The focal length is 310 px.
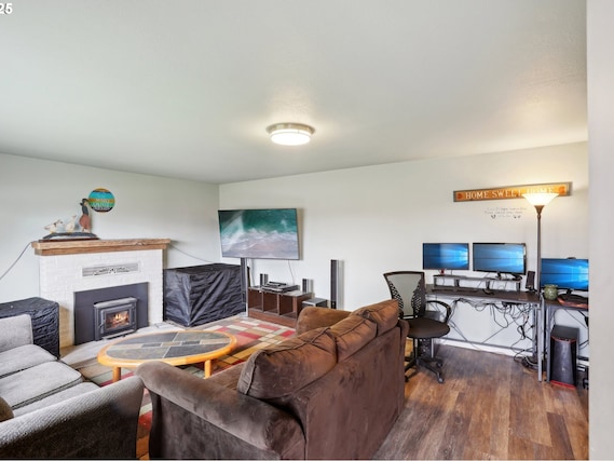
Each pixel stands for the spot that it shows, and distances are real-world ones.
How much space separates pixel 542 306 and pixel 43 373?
430cm

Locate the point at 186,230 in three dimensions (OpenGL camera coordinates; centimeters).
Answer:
(-219, 0, -571)

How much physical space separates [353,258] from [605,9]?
4.19 metres

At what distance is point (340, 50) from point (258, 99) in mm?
781

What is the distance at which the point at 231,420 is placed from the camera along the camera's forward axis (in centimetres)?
140

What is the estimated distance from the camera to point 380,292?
445cm

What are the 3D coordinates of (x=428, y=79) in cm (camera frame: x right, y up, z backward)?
(73, 91, -189)

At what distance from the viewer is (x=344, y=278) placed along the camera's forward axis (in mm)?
4771

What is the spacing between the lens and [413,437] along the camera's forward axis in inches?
85.6

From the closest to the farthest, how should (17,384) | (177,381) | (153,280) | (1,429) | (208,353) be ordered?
1. (1,429)
2. (177,381)
3. (17,384)
4. (208,353)
5. (153,280)

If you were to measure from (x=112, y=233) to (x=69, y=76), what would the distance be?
3353 millimetres

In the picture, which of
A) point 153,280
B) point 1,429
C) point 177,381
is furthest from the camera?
point 153,280

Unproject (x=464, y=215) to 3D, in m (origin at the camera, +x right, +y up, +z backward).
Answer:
(1.92, 0.19, -3.82)

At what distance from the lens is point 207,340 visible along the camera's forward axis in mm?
3202

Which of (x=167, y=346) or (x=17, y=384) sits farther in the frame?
(x=167, y=346)

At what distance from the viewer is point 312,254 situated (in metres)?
5.16

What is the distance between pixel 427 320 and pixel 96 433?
2.83m

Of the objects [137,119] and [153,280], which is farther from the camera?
[153,280]

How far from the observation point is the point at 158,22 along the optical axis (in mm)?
1381

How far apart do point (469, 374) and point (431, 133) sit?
2.41 metres

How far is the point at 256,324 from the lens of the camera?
4.87 metres

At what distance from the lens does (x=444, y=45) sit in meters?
1.55

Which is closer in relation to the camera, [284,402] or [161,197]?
[284,402]
